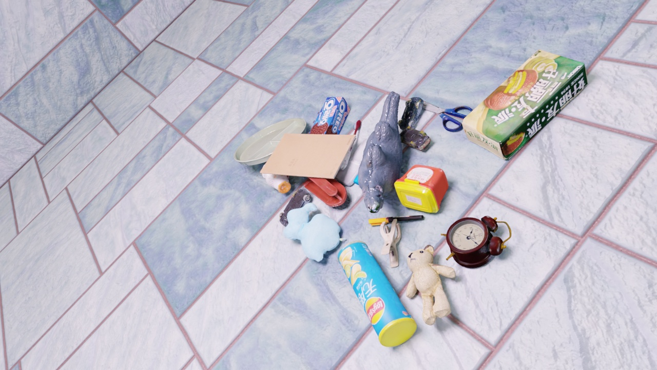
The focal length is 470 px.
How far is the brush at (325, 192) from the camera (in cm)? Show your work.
Edges: (308, 178), (343, 204)
Actual span across the line of sight ≈ 10.4 cm
Span in the image = sqrt((343 - 308)^2 + (204 - 178)^2) = 44 px
Depth = focal length * actual span / span in the image = 470 * 10.4 / 44 = 111.1 cm
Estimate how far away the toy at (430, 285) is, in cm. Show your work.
Edges: (432, 245), (428, 325)
Actual span across the line of sight ≈ 14.2 cm
Span in the image = sqrt((432 - 428)^2 + (325 - 245)^2) = 80 px
Depth = focal length * actual span / span in the image = 470 * 14.2 / 80 = 83.4 cm
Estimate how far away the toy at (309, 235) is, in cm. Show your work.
Edges: (291, 209), (332, 250)
Actual span across the line of sight ≈ 13.3 cm
Span in the image = sqrt((332 - 291)^2 + (250 - 209)^2) = 58 px
Depth = focal length * actual span / span in the image = 470 * 13.3 / 58 = 107.8 cm
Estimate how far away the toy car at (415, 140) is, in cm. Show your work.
Edges: (400, 132), (429, 144)
Actual span across the line of sight ≈ 7.3 cm
Span in the image = sqrt((429 - 400)^2 + (144 - 132)^2) = 31 px
Depth = focal length * actual span / span in the image = 470 * 7.3 / 31 = 110.7 cm
